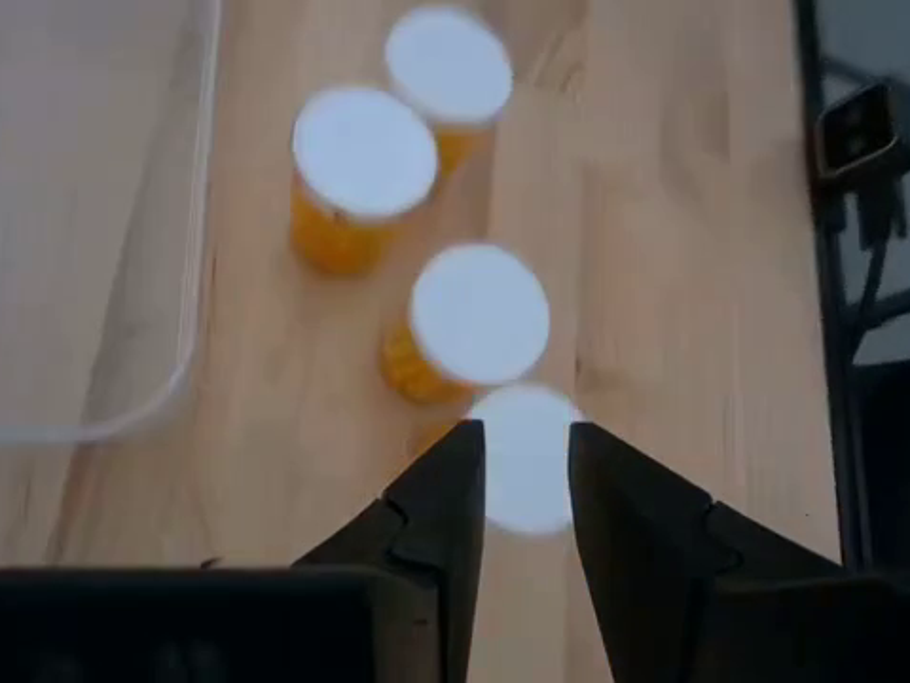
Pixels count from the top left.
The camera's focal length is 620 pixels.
- How wide is the white cap at (364,148), for grasping purposes? I need it in centimetres.
- about 4.5cm
- At what distance from the camera does the white cap at (364,148) appear? I need it in centimetres.
- about 18.9cm
